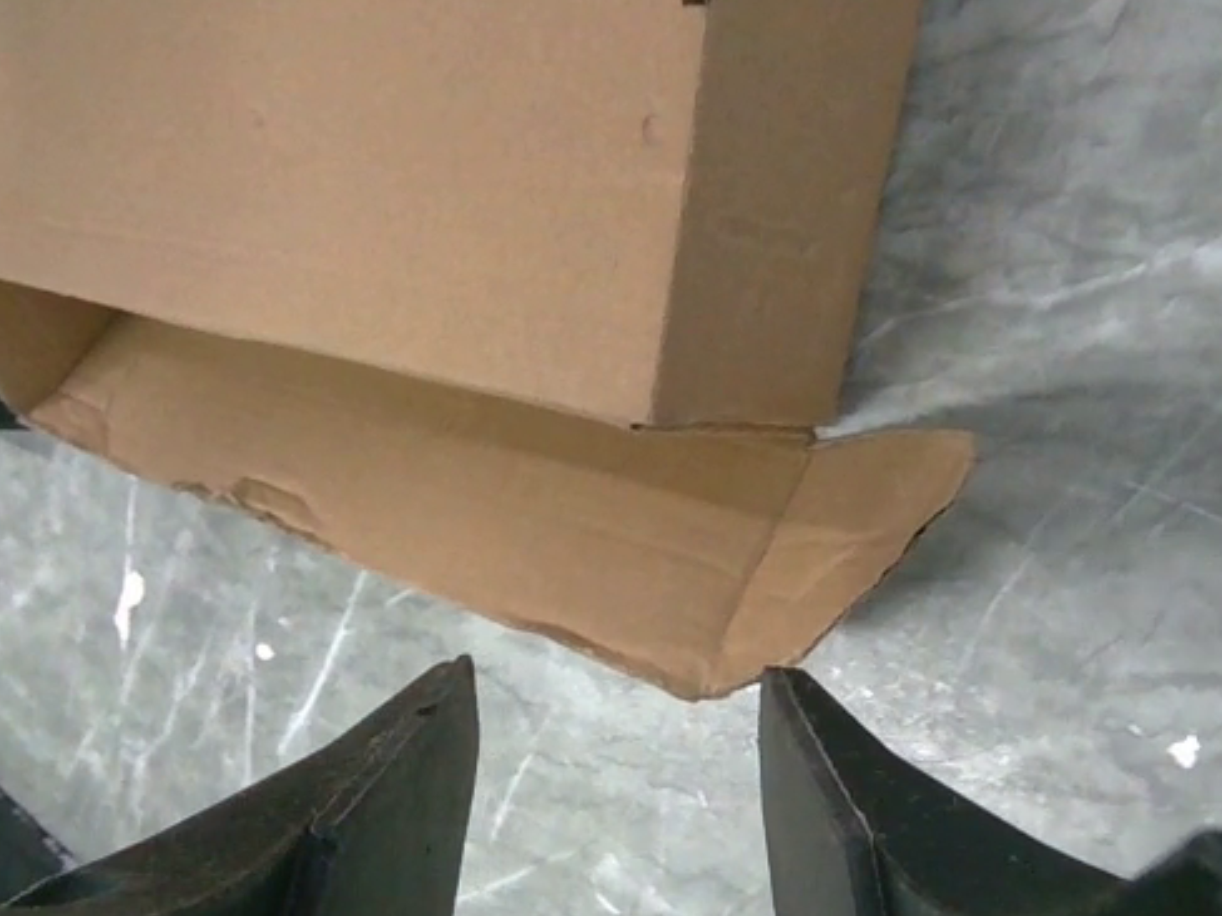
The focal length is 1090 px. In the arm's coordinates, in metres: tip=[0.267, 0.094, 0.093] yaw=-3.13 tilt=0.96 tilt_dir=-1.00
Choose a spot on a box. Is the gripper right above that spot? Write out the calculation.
Box: at (402, 222)
Where the gripper would land: (829, 626)
Gap right in the picture ≈ -0.064 m
Gap up in the picture ≈ 0.072 m
Picture right, in the arm's axes = (cos(yaw), sin(yaw)) = (cos(-3.13), sin(-3.13)) = (-1.000, -0.012)
Picture up, in the arm's axes = (-sin(yaw), cos(yaw)) = (0.012, -1.000)
Move = gap right × picture right + gap up × picture up = -0.064 × (-1.000, -0.012) + 0.072 × (0.012, -1.000) = (0.065, -0.071) m
Target = tip + move = (0.267, 0.094) + (0.065, -0.071) = (0.332, 0.023) m
Distance to move = √(0.065² + (-0.071)²) = 0.096 m
Lined up (within 0.02 m)? 0.096 ≥ 0.02, so no
